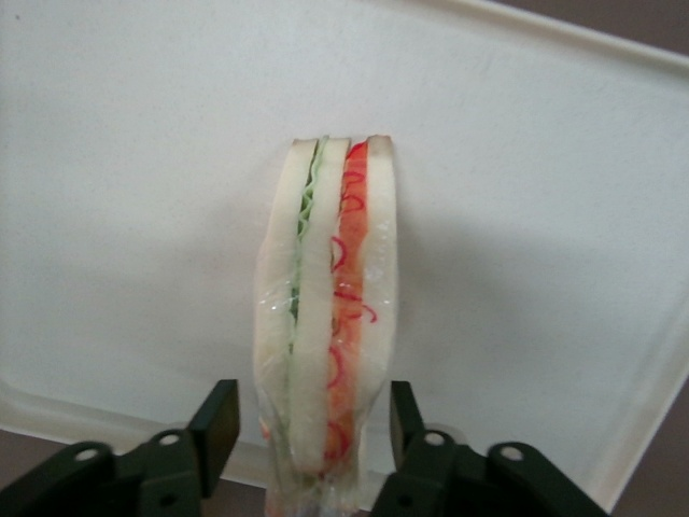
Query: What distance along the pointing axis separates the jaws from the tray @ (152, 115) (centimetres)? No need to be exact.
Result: 5 centimeters
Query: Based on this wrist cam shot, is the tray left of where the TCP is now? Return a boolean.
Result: True
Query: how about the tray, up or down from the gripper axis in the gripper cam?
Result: Up
